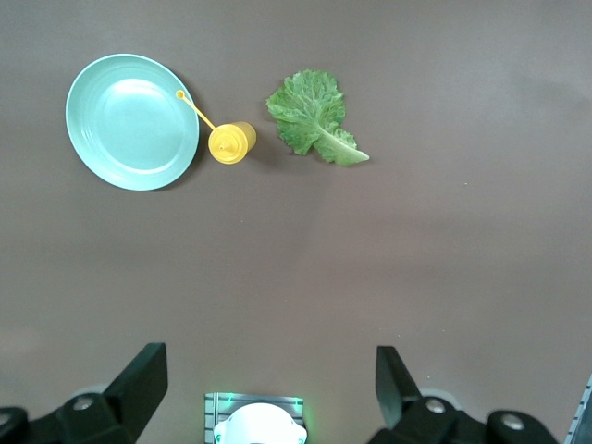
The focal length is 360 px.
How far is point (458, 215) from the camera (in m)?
0.612
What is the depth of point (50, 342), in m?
0.668
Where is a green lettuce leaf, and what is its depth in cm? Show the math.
Position in the image: (307, 106)
Edge pixels: (294, 75), (330, 161)
Size in pixels = √((330 - 294)² + (161 - 75)²) = 93 px
Real size ≈ 13.9 cm
Depth = focal length · real size / size in pixels = 360 · 13.9 / 93 = 53.8 cm
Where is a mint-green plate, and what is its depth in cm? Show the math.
Position in the image: (132, 131)
Edge pixels: (87, 166), (176, 78)
Size in pixels = √((176 - 87)² + (166 - 78)²) = 125 px
Real size ≈ 19.5 cm
Depth = focal length · real size / size in pixels = 360 · 19.5 / 125 = 56.2 cm
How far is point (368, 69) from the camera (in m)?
0.544
